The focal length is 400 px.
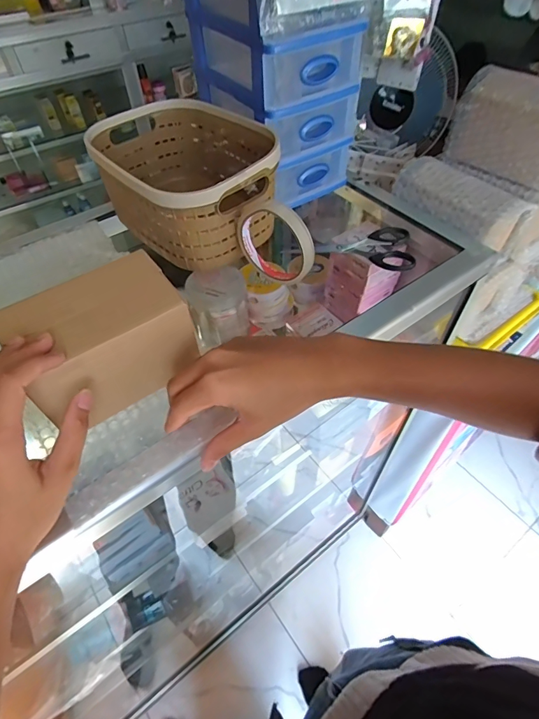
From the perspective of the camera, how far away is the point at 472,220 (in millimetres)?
485

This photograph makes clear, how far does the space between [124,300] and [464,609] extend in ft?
4.181

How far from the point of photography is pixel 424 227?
50.8 centimetres

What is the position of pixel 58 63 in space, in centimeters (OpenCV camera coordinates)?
(-69.2, -97.0, 132.4)

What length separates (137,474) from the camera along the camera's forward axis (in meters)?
0.314

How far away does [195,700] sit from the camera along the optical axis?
1032 mm

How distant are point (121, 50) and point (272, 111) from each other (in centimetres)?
136.7

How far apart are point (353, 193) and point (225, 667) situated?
1176mm

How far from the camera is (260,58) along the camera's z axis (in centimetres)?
39.7

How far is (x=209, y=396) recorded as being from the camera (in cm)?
27.5

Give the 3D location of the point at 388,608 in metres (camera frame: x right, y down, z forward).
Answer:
(0.336, 0.704, 1.144)

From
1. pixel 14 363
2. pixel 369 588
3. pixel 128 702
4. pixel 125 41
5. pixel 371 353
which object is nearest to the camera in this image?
pixel 14 363

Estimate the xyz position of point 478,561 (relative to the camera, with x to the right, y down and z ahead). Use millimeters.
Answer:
(630, 609, 1219)

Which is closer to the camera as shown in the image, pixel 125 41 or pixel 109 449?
pixel 109 449

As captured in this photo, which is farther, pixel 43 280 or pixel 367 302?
pixel 367 302

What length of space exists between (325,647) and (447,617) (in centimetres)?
35.2

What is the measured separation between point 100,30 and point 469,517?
78.02 inches

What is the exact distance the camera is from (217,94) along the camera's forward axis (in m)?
0.511

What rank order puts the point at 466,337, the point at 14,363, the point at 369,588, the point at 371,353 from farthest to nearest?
the point at 369,588, the point at 466,337, the point at 371,353, the point at 14,363

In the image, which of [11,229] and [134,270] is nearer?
[134,270]

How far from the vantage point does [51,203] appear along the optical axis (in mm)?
1641

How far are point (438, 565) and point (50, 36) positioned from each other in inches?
81.56

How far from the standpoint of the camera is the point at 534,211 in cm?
50.2
